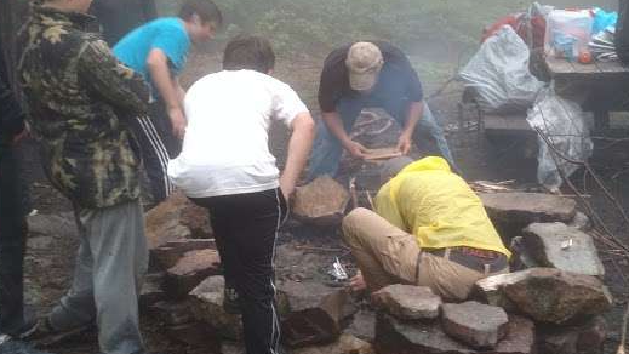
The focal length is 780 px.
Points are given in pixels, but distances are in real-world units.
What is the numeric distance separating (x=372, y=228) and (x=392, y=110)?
2.34m

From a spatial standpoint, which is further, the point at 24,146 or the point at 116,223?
the point at 24,146

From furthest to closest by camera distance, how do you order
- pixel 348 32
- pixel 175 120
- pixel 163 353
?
pixel 348 32 > pixel 175 120 > pixel 163 353

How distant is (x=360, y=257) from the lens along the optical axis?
14.3 ft

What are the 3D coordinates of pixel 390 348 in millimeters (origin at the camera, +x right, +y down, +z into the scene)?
(370, 822, 3764)

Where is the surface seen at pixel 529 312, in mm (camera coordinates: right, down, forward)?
(1065, 671, 3824)

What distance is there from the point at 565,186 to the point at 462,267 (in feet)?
9.38

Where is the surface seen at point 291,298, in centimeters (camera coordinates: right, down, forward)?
(-11, 60, 388)

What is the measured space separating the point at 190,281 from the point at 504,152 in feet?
13.2

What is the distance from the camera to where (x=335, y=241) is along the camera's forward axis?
18.4 feet

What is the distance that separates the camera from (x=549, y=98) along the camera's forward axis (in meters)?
6.70

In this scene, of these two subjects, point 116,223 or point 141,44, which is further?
point 141,44

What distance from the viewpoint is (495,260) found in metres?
4.02

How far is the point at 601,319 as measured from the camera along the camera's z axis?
4335mm

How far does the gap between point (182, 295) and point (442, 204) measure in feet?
4.94

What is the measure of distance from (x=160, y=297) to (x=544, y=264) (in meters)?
2.17

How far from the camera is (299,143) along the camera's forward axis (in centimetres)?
358

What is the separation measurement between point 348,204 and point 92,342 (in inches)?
86.1

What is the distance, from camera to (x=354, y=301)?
177 inches

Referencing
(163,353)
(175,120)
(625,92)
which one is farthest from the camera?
(625,92)

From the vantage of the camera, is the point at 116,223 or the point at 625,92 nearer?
the point at 116,223

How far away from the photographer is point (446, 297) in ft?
13.0

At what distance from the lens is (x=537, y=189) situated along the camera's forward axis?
651 centimetres
